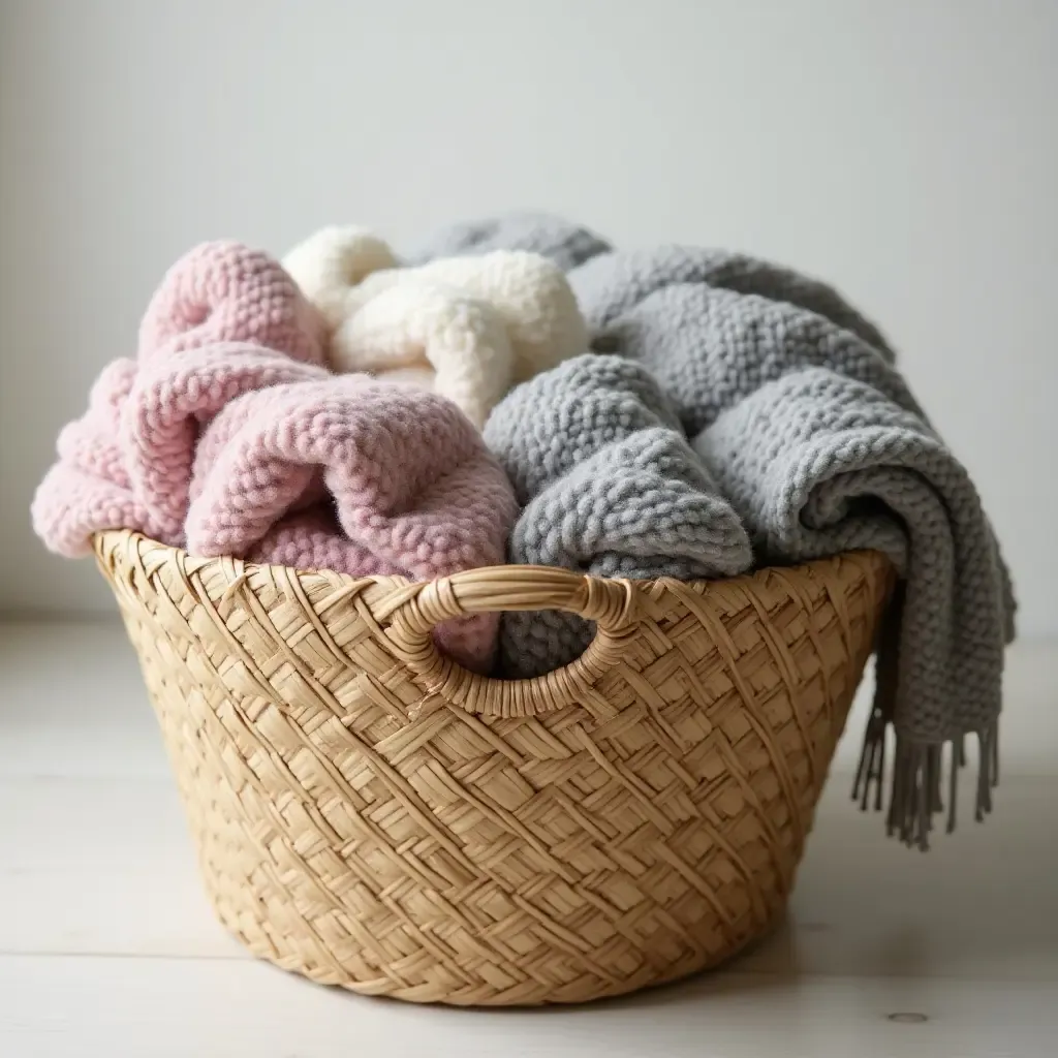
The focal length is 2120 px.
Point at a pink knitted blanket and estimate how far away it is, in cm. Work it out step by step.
Pixel: (273, 445)
Edge pixels: (95, 386), (505, 530)
Apparent size = √((505 - 95)² + (530 - 386)²) = 435 px
Physical size ≈ 25.1 cm
Distance = focal length × physical size / apparent size = 2120 × 25.1 / 435 = 122.3 cm
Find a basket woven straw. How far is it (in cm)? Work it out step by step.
Pixel: (496, 774)
Edge pixels: (173, 754), (820, 774)
Apparent size = √((820 - 173)² + (774 - 754)²) = 647 px
Physical size ≈ 37.6 cm
Distance = focal length × physical size / apparent size = 2120 × 37.6 / 647 = 123.2 cm
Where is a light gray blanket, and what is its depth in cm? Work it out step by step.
Pixel: (826, 480)
Edge pixels: (550, 218), (995, 777)
Apparent size = √((995 - 550)² + (777 - 218)²) = 714 px
Physical size ≈ 45.5 cm
Distance = focal length × physical size / apparent size = 2120 × 45.5 / 714 = 135.1 cm
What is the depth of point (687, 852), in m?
1.262
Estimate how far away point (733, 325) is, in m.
1.385
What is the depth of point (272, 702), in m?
1.212
